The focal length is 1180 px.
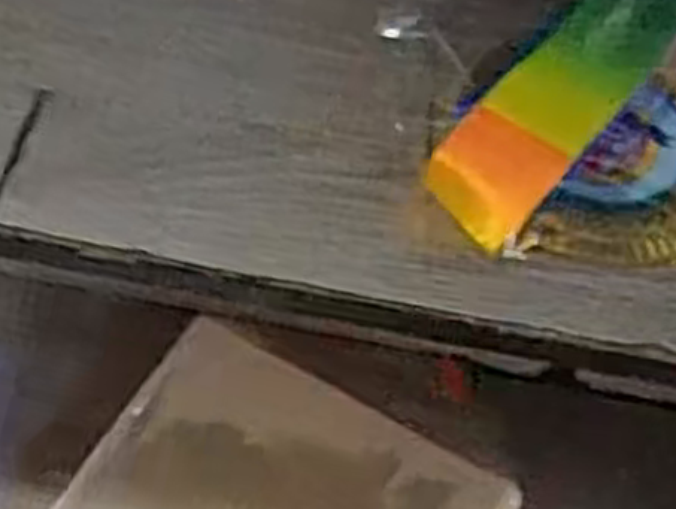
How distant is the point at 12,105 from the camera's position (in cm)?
33.9

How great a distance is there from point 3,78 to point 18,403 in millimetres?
263

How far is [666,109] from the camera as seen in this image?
33.8 centimetres

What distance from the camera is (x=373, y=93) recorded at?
344mm

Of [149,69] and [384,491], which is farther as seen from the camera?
[384,491]

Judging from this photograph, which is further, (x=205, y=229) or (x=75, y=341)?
(x=75, y=341)

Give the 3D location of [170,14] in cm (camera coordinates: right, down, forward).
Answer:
(-5.2, -7.4, 36.5)

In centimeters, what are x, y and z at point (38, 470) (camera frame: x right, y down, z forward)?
(-14.6, 10.5, 56.8)

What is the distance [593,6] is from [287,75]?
93mm

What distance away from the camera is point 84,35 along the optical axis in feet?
1.17

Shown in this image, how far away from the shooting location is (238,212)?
321 millimetres

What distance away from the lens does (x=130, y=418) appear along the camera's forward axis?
22.45 inches

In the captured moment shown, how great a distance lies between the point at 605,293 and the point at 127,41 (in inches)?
6.30

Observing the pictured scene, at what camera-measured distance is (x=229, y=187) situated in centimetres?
32.6

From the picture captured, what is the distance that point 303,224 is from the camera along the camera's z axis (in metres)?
0.32

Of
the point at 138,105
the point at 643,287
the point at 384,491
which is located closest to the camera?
the point at 643,287

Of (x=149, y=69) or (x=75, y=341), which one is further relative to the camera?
(x=75, y=341)

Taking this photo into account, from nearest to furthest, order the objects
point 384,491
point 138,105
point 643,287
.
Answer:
point 643,287 → point 138,105 → point 384,491

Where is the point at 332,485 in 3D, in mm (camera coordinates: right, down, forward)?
(-3, 110, 557)

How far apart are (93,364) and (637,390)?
339mm

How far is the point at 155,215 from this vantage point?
0.32 metres

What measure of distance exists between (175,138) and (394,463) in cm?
27.0
